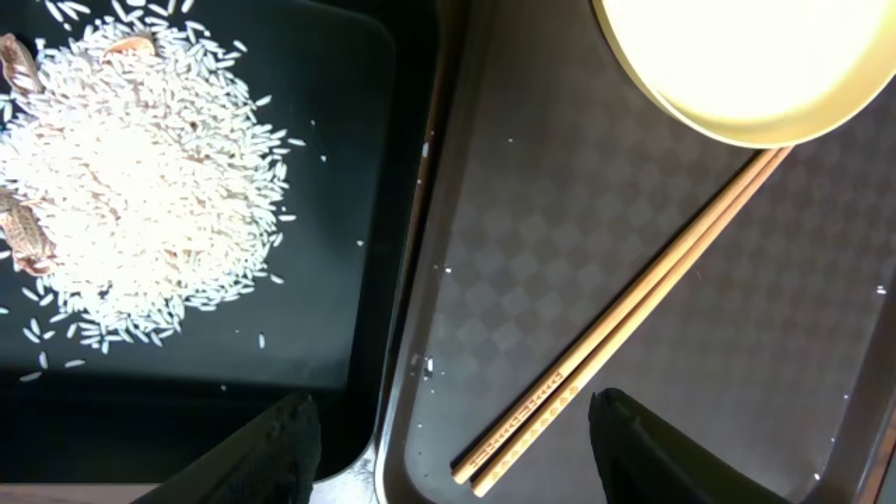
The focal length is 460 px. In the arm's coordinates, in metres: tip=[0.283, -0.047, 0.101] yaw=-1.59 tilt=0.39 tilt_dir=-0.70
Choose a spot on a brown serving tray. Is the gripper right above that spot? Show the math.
Brown serving tray: pixel (784, 366)
Going straight down, the gripper lands at: (394, 306)
Error right in the image ≈ 0.229 m
Error up in the image ≈ -0.056 m
Image right, in the arm's axes = (cos(yaw), sin(yaw)) = (cos(-1.59), sin(-1.59)) = (-0.019, -1.000)
Image up, in the arm's axes = (-sin(yaw), cos(yaw)) = (1.000, -0.019)
Move = error right × image right + error up × image up = 0.229 × (-0.019, -1.000) + (-0.056) × (1.000, -0.019) = (-0.060, -0.228) m
Goal = tip + move = (0.283, -0.047) + (-0.060, -0.228) = (0.223, -0.275) m
Distance to move = √((-0.060)² + (-0.228)²) = 0.236 m
Lined up (within 0.02 m)? 0.236 ≥ 0.02, so no
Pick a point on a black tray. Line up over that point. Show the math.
Black tray: pixel (350, 84)
Going straight down, the gripper lands at: (394, 306)
Error right in the image ≈ -0.014 m
Error up in the image ≈ 0.086 m
Image right, in the arm's axes = (cos(yaw), sin(yaw)) = (cos(-1.59), sin(-1.59)) = (-0.019, -1.000)
Image up, in the arm's axes = (-sin(yaw), cos(yaw)) = (1.000, -0.019)
Move = error right × image right + error up × image up = -0.014 × (-0.019, -1.000) + 0.086 × (1.000, -0.019) = (0.086, 0.012) m
Goal = tip + move = (0.283, -0.047) + (0.086, 0.012) = (0.369, -0.035) m
Distance to move = √(0.086² + 0.012²) = 0.087 m
Already lined up (within 0.02 m)? 0.087 ≥ 0.02, so no
